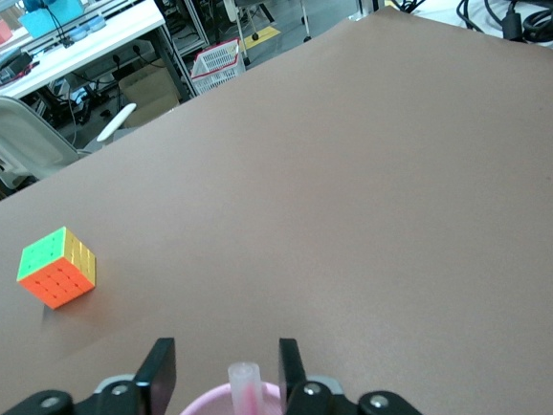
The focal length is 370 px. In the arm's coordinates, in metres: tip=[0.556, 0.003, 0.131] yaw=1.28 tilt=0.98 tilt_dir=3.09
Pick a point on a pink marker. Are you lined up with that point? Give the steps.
Pink marker: at (245, 382)
Going straight down, the gripper lands at: (236, 386)
Offset right in the image ≈ 0.005 m
Offset up in the image ≈ 0.001 m
Image right, in the arm's axes = (cos(yaw), sin(yaw)) = (cos(1.28), sin(1.28)) = (0.287, 0.958)
Image up, in the arm's axes = (-sin(yaw), cos(yaw)) = (-0.958, 0.287)
Move = offset right · image right + offset up · image up = 0.005 · (0.287, 0.958) + 0.001 · (-0.958, 0.287) = (0.000, 0.005) m
New position = tip + move = (0.556, 0.003) + (0.000, 0.005) = (0.556, 0.008) m
Length of the move = √(0.000² + 0.005²) = 0.005 m
Lined up (within 0.02 m)? 0.005 < 0.02, so yes
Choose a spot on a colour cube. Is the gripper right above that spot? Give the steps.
Colour cube: at (56, 265)
Going straight down, the gripper lands at: (236, 386)
Offset right in the image ≈ -0.237 m
Offset up in the image ≈ 0.205 m
Image right, in the arm's axes = (cos(yaw), sin(yaw)) = (cos(1.28), sin(1.28)) = (0.287, 0.958)
Image up, in the arm's axes = (-sin(yaw), cos(yaw)) = (-0.958, 0.287)
Move = offset right · image right + offset up · image up = -0.237 · (0.287, 0.958) + 0.205 · (-0.958, 0.287) = (-0.264, -0.168) m
New position = tip + move = (0.556, 0.003) + (-0.264, -0.168) = (0.292, -0.165) m
Length of the move = √((-0.264)² + (-0.168)²) = 0.313 m
Lined up (within 0.02 m)? 0.313 ≥ 0.02, so no
